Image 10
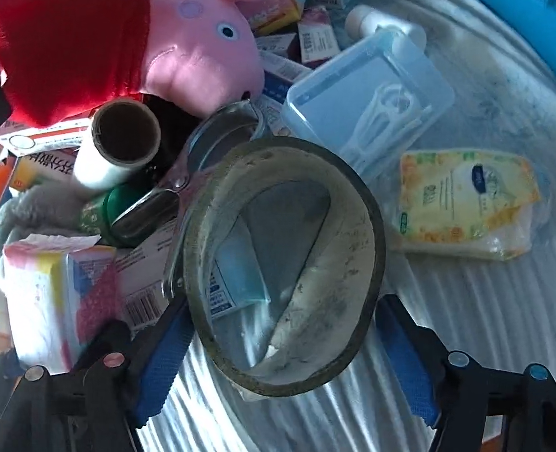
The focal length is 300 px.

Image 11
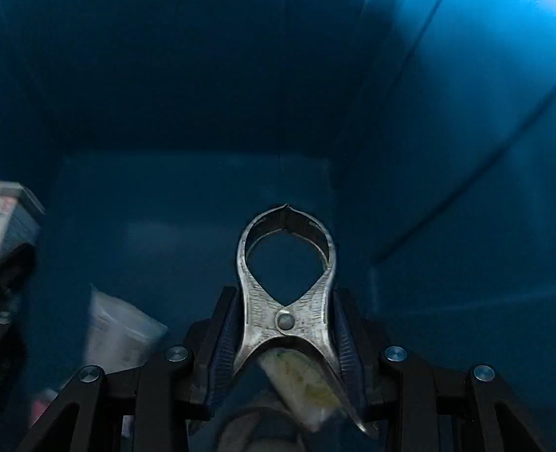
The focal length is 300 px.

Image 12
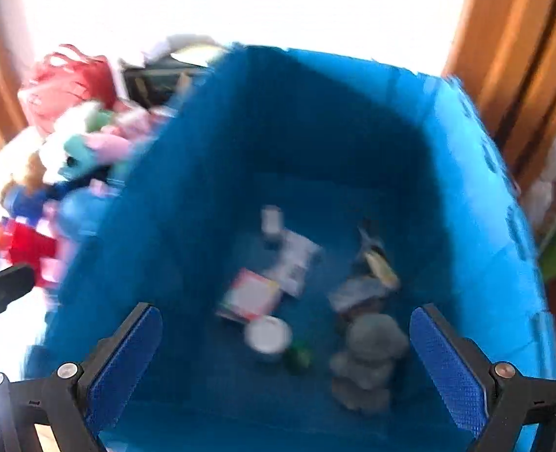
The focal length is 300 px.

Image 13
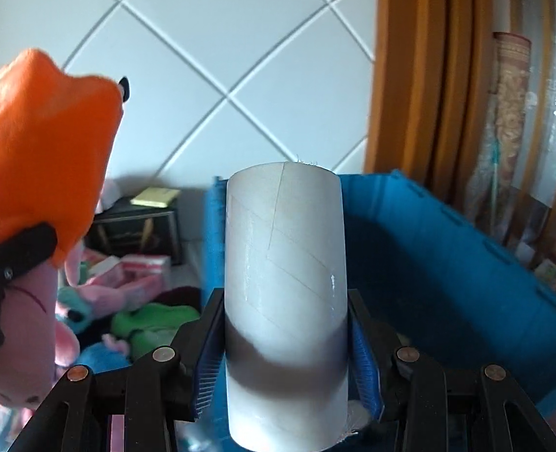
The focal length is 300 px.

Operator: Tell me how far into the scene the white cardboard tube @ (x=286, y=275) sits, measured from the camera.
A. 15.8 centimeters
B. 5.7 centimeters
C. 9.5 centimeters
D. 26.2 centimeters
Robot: C
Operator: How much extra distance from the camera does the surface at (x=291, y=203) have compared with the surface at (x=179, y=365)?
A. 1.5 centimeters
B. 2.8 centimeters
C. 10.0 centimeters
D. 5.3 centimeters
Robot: B
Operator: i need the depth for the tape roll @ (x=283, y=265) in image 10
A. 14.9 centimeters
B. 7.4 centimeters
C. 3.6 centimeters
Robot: A
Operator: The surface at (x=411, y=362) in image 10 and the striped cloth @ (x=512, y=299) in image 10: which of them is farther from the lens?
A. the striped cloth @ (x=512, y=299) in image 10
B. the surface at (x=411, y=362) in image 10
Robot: A
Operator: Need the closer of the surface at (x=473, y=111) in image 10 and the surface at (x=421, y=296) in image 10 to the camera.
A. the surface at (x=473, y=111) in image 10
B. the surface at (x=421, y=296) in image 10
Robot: B
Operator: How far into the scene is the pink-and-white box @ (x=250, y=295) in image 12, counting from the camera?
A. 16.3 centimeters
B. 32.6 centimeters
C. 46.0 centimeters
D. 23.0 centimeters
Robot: C
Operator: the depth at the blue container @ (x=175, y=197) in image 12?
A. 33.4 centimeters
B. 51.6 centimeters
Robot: A
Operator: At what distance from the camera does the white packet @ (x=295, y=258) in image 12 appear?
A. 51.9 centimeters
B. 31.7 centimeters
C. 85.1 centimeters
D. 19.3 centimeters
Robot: A
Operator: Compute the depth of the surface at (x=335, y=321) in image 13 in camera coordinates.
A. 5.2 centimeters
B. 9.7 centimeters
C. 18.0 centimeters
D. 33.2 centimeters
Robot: B
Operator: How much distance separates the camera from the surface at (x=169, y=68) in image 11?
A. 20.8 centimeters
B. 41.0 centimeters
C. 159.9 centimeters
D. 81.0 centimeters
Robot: A
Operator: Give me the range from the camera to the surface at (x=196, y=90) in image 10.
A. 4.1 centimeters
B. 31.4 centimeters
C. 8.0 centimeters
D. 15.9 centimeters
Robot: D
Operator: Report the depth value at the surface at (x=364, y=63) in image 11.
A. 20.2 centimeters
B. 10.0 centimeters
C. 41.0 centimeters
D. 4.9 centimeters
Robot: A
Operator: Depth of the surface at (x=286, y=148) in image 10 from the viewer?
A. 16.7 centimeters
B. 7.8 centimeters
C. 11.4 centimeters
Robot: C
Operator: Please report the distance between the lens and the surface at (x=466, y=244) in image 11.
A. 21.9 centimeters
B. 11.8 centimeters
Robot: B
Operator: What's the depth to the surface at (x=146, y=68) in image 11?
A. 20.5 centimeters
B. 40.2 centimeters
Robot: A
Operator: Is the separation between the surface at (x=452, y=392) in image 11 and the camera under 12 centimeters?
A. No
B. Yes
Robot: B
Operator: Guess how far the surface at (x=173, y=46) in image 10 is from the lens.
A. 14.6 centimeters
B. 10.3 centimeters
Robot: A
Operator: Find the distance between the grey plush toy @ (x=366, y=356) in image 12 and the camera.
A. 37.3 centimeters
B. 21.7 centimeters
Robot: A
